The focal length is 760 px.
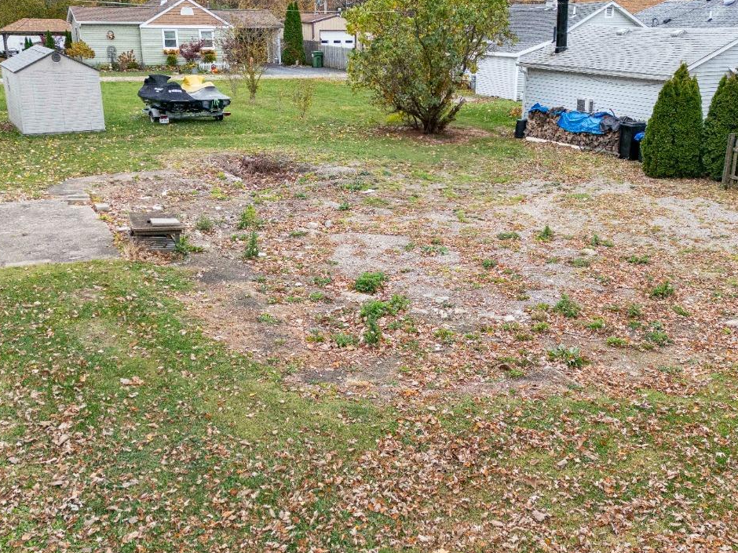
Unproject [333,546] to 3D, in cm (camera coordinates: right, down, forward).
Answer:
(-25, 192, 535)

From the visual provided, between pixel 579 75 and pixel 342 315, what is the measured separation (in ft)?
59.2

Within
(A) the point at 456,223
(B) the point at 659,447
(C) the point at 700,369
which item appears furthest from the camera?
(A) the point at 456,223

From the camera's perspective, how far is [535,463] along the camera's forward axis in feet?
20.8

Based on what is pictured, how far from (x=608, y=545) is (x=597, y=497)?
561 millimetres

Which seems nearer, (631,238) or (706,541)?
(706,541)

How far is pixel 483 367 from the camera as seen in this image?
8026 millimetres

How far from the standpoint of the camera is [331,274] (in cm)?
1075

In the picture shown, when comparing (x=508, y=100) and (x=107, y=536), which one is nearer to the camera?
(x=107, y=536)

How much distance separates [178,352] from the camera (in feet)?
26.3

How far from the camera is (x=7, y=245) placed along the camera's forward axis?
1147 cm

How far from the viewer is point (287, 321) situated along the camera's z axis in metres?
9.02

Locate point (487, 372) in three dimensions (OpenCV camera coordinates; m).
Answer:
(1.25, 1.02, 7.91)

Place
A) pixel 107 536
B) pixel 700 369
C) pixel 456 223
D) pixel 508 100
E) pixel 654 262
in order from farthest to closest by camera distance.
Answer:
pixel 508 100 > pixel 456 223 > pixel 654 262 > pixel 700 369 > pixel 107 536

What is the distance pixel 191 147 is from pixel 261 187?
466cm

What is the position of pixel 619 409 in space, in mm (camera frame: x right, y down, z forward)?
(2424, 1283, 7248)

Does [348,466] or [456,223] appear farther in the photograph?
[456,223]

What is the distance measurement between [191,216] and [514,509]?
914cm

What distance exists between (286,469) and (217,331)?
112 inches

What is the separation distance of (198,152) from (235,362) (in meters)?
12.3

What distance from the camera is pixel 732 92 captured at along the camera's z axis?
1717 centimetres

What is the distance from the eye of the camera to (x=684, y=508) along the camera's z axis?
5.86m

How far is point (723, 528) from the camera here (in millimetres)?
5673
